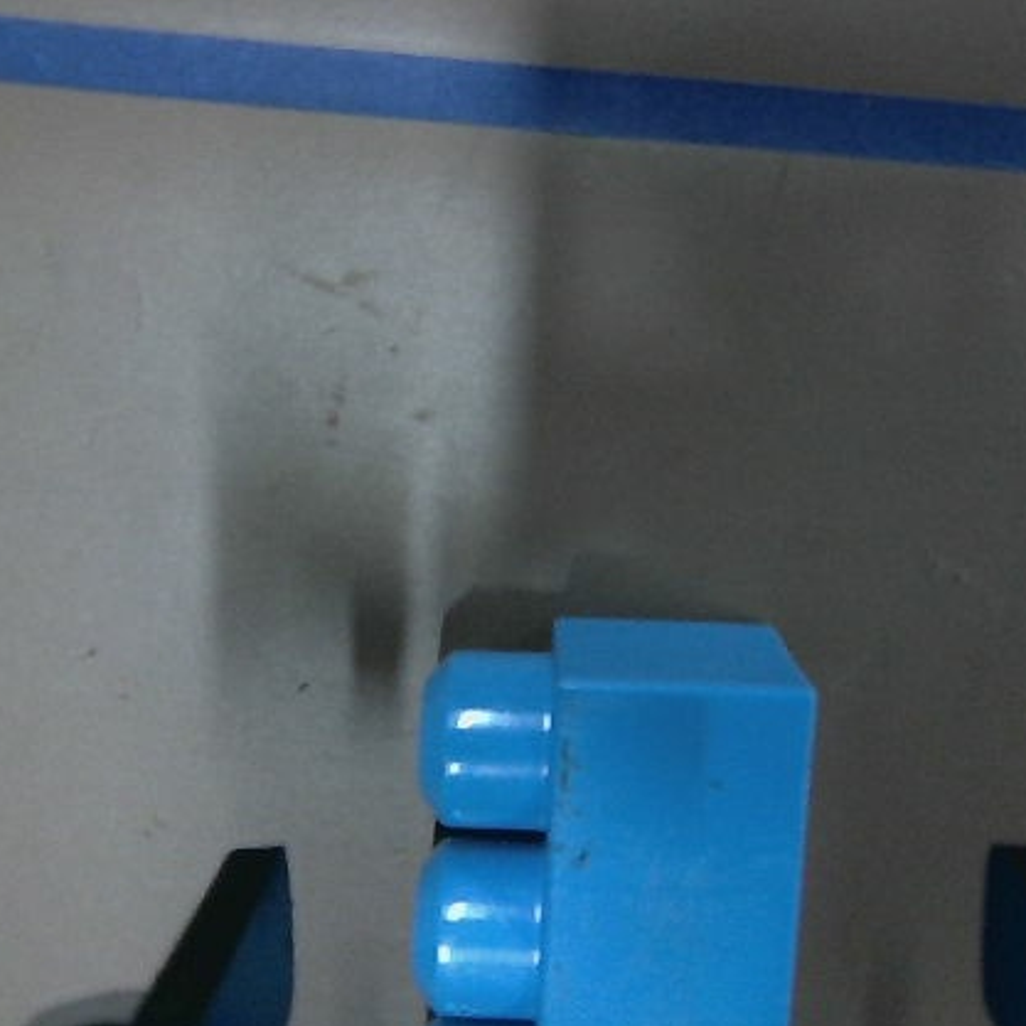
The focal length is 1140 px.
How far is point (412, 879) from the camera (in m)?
0.200
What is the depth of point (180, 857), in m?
0.198
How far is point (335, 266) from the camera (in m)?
0.182
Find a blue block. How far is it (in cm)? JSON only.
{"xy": [618, 771], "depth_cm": 16.5}
